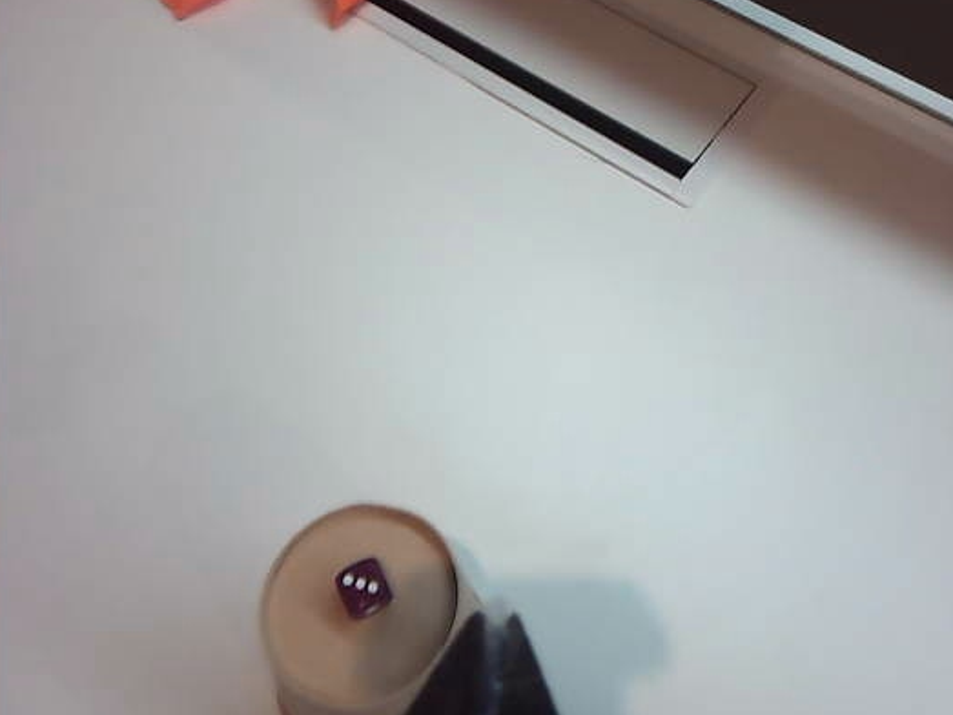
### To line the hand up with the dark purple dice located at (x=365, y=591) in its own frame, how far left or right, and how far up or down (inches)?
The in-plane displacement from the gripper axis to the dark purple dice located at (x=365, y=591) amounts to 1.9 inches left and 4.0 inches down.

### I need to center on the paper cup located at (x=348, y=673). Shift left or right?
Pretty sure it's left.

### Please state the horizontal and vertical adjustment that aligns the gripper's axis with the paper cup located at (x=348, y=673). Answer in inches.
Aligning the claw with the paper cup located at (x=348, y=673) in the gripper frame takes 2.0 inches left and 4.6 inches down.

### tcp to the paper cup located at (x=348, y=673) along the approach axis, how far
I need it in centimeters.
6.9 centimeters or so.

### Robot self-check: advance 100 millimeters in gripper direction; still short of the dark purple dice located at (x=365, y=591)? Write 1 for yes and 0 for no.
0

